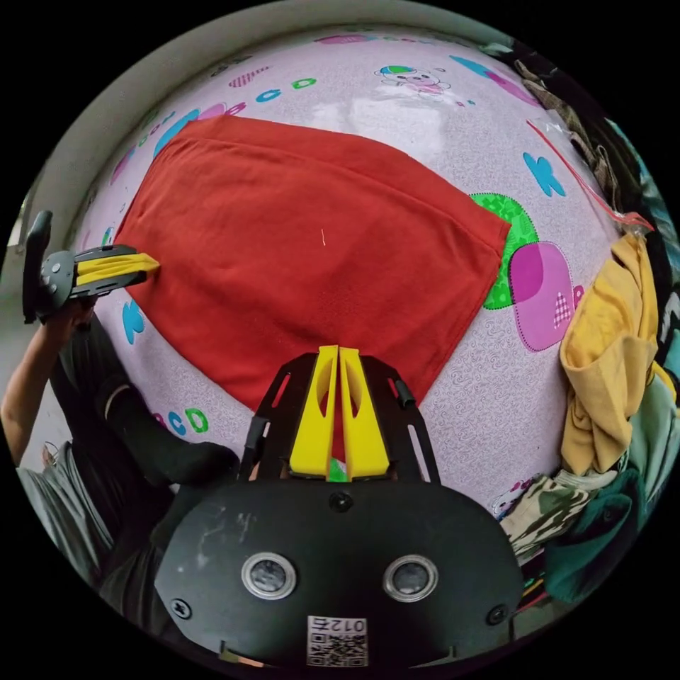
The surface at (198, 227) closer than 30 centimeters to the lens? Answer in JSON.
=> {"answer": true}
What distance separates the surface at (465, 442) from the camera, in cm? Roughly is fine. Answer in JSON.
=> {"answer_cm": 18}
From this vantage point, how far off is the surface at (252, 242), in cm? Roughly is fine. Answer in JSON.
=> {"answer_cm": 16}
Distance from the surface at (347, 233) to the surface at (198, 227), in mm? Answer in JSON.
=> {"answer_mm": 164}
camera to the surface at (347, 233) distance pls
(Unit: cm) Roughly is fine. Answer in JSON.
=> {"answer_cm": 15}
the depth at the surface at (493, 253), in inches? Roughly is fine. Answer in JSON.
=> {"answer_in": 5}
